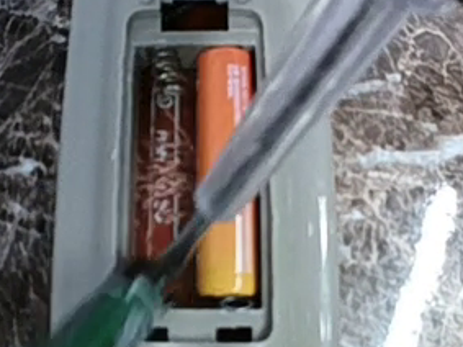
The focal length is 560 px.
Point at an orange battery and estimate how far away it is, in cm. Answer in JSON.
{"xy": [228, 256], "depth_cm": 8.7}
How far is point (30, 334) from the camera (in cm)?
10.3
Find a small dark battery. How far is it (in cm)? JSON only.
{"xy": [166, 97], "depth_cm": 9.9}
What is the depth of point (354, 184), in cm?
11.4
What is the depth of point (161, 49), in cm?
9.9
